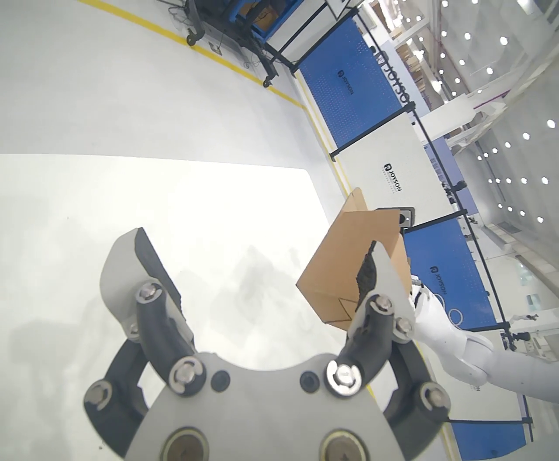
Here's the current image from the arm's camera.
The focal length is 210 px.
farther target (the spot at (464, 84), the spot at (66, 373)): the spot at (464, 84)
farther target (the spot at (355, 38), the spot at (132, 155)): the spot at (355, 38)
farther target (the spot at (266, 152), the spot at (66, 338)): the spot at (266, 152)
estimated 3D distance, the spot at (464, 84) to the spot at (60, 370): 562.6 centimeters
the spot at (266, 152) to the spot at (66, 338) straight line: 188.0 centimeters
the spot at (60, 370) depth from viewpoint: 18.8 centimeters
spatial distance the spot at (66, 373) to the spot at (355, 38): 397.4 centimeters
